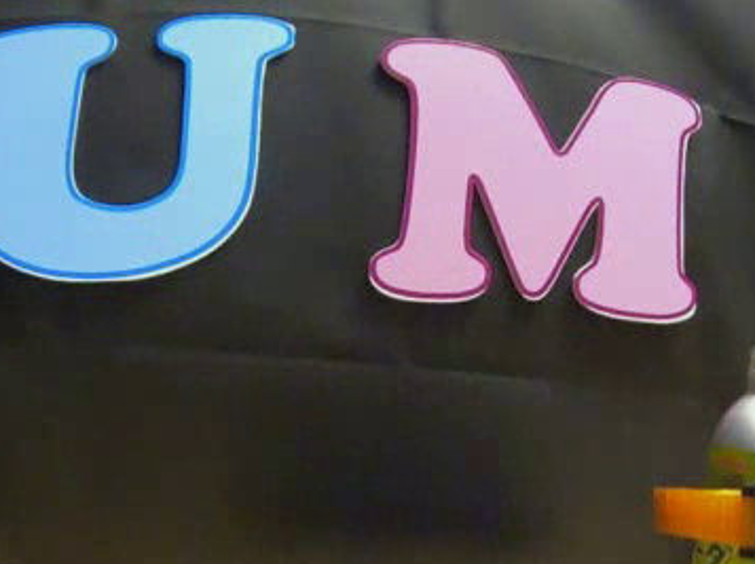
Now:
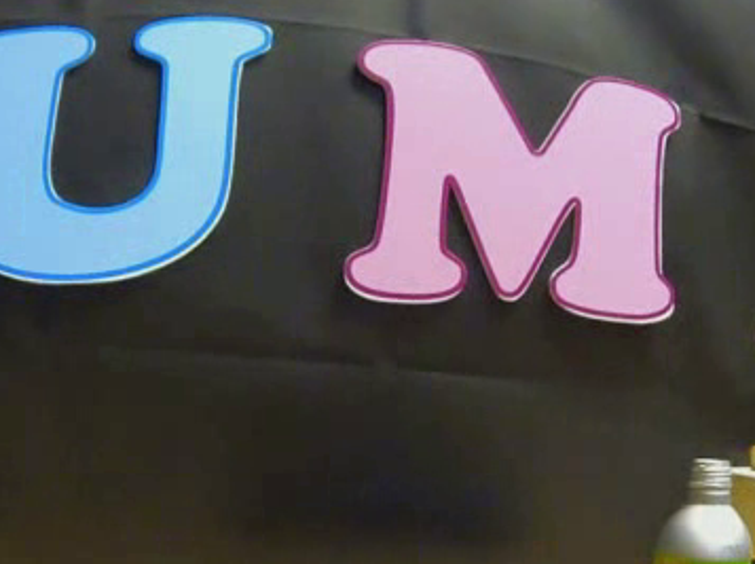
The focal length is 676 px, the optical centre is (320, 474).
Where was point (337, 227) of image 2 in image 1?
[361, 225]
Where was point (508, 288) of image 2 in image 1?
[532, 287]
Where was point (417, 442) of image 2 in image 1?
[441, 442]
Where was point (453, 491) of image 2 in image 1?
[476, 490]
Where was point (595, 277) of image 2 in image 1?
[618, 277]
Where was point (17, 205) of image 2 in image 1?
[40, 203]
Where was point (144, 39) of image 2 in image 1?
[167, 36]
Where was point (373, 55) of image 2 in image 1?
[396, 54]
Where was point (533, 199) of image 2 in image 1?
[557, 198]
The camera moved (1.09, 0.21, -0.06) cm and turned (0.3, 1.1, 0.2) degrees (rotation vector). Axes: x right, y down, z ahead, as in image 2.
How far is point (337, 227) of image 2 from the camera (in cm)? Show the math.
Match in image 1: (361, 225)
Lens distortion: too large to triangulate
Depth ≈ 60.1 cm
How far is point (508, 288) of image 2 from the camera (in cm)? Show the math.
Match in image 1: (532, 287)
Lens distortion: too large to triangulate
Depth ≈ 62.5 cm
